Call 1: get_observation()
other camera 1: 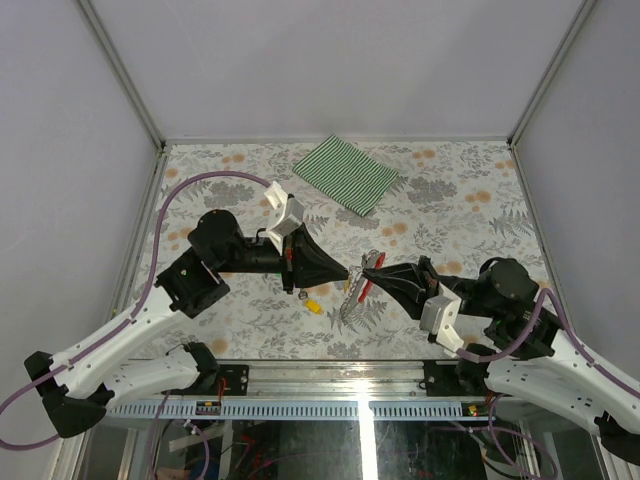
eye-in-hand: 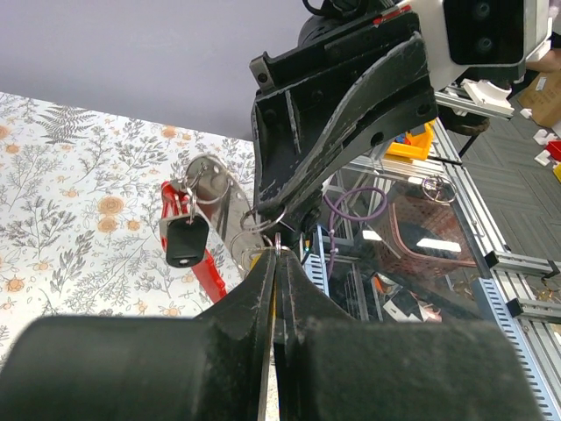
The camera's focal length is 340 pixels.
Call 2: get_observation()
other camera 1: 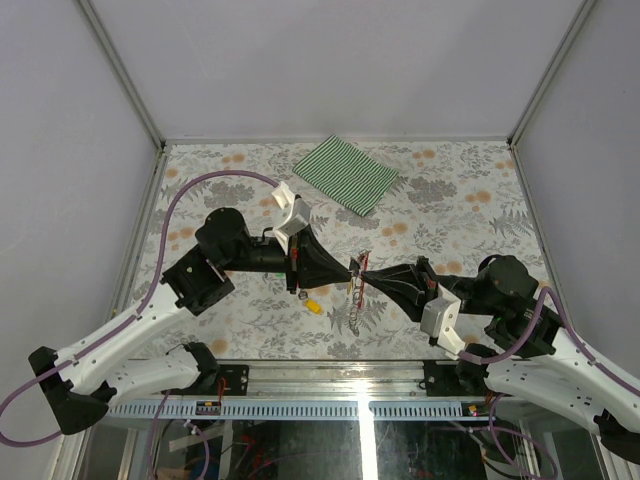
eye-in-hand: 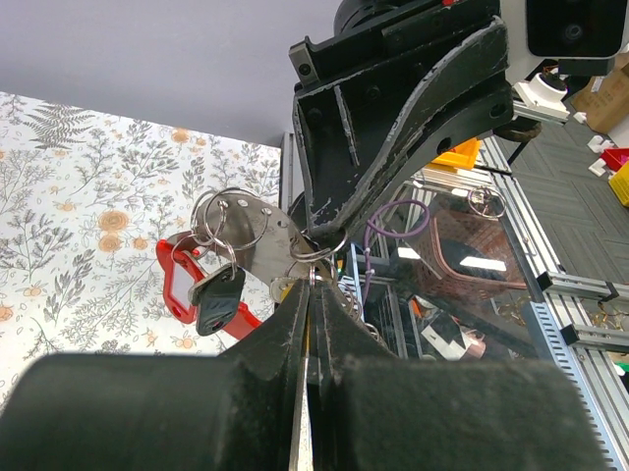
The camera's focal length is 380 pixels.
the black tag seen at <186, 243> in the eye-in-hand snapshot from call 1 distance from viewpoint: 17.6 cm
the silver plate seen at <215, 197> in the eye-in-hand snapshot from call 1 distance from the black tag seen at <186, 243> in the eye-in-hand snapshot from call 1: 3.0 cm
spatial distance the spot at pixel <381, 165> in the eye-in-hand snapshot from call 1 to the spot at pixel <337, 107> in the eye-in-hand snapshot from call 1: 70.7 cm
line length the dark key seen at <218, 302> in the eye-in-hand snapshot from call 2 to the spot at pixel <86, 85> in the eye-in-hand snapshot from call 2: 71.8 cm
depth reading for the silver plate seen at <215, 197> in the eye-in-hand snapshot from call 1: 16.6 cm
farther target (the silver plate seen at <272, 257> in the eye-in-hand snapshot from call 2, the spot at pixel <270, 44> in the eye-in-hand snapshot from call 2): the spot at pixel <270, 44> in the eye-in-hand snapshot from call 2
